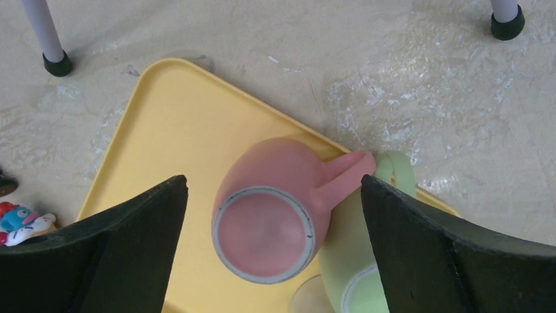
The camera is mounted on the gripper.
(1) Which way in the image would the black pawn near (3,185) need to slide to cover the pink mug near (281,191), right or left?
Solution: right
(2) If y coordinates were measured upward from the bottom edge of the photo, which of the black pawn or the green-handled mug near (348,266) would have the smaller y?
Solution: the green-handled mug
(3) If the pink mug near (281,191) were picked up and set down right beside the black pawn, would it have moved mostly away from the camera or toward the camera?
Solution: away from the camera
(4) A list of the two items meant to run from right to left was accidentally written left to right. Which item heads that mistaken list, the black pawn or the green-handled mug near (348,266)?
Solution: the black pawn
(5) A time-of-flight sensor at the camera times light round trips. Which gives the longer round trip: the black pawn or the green-handled mug near (348,266)?
Solution: the black pawn
